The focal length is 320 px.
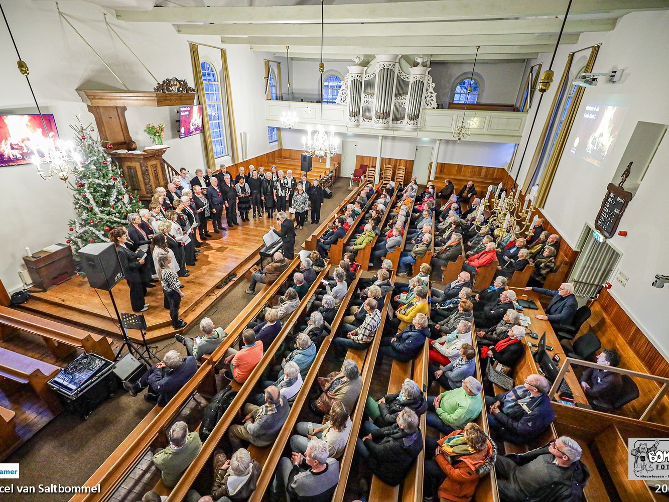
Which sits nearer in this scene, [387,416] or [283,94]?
[387,416]

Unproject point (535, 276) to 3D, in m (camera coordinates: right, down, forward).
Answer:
(3.66, 0.47, 5.84)

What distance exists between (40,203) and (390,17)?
6.41 m

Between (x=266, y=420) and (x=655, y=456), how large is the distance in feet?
10.7

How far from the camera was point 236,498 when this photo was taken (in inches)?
87.2

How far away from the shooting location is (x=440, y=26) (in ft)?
19.5

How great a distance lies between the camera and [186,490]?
2.26 metres

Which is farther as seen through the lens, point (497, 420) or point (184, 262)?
point (184, 262)

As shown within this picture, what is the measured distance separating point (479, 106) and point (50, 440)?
12.3m

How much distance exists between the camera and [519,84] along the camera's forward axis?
11038mm

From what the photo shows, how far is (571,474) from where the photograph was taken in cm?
224

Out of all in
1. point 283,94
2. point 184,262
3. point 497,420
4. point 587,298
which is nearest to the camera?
point 497,420

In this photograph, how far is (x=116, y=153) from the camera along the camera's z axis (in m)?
6.05

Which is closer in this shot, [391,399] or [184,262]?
[391,399]

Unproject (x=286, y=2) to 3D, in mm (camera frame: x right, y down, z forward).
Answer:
(-1166, -6019, 7763)

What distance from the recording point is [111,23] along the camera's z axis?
6.27 m

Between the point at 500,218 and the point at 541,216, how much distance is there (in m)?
2.90

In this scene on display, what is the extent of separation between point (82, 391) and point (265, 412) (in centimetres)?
217

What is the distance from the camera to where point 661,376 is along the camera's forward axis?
3215mm

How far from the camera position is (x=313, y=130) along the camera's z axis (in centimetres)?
1245

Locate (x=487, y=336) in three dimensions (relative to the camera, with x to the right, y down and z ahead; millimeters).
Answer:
(2017, 1122, 4224)

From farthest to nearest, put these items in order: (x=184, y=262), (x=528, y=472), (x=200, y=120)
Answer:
(x=200, y=120) → (x=184, y=262) → (x=528, y=472)

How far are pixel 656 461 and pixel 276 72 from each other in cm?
1439
